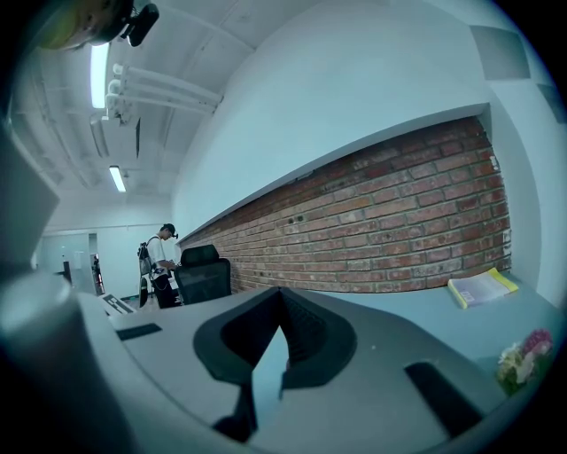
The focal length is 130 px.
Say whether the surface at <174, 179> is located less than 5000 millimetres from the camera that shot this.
yep

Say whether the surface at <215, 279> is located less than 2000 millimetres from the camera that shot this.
yep

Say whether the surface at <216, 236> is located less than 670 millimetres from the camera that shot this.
nope

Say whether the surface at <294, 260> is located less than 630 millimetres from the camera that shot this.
nope

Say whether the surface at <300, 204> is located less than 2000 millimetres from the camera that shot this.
yep

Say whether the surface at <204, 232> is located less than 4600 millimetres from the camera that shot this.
yep

